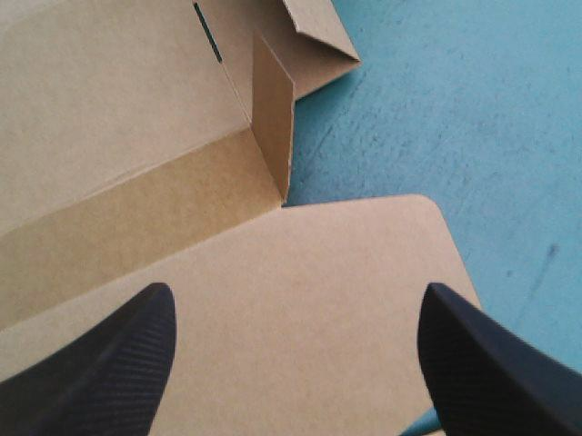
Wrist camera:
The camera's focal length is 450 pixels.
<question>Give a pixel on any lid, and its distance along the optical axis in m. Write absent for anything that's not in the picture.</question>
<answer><300, 272>, 0.35 m</answer>
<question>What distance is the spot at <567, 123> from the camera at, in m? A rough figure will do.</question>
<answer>About 0.36 m.</answer>
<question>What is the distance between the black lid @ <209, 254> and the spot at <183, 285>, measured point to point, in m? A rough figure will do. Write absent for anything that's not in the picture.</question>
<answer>absent</answer>
